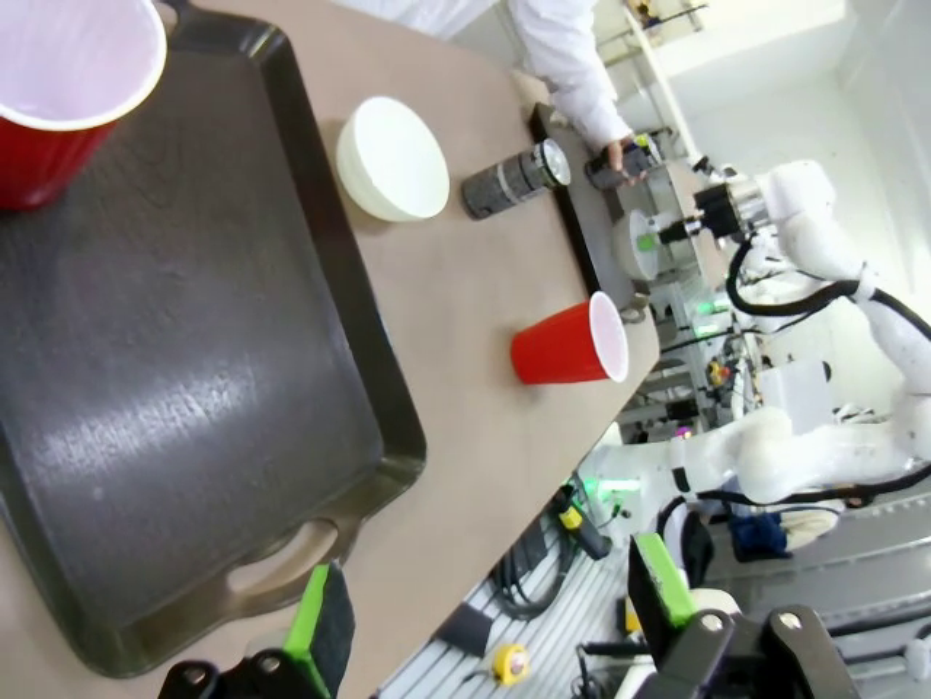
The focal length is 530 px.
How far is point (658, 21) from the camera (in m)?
3.276
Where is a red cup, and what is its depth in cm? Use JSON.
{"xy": [570, 342], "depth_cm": 52.6}
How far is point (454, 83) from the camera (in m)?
0.615
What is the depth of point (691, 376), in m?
2.511
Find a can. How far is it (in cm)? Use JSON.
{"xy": [509, 178], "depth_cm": 52.7}
